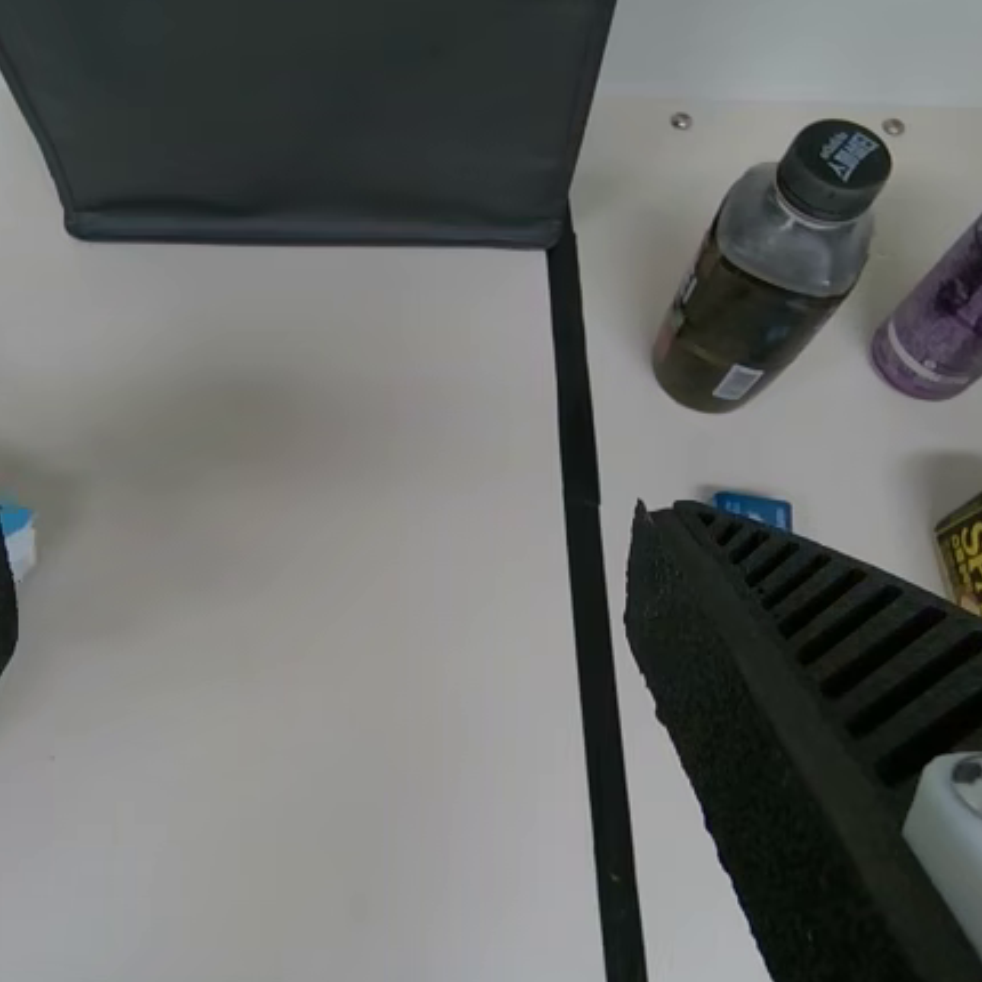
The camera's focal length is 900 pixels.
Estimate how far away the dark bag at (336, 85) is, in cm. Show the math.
True size ≈ 28.9 cm
Edge pixels: (10, 85), (592, 85)
Apparent size = 592 − 10 = 582 px
Distance from the camera = focal length × true size / apparent size = 900 × 28.9 / 582 = 44.7 cm
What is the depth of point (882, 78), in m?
0.588
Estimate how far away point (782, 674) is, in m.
0.079
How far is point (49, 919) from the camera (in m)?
0.387
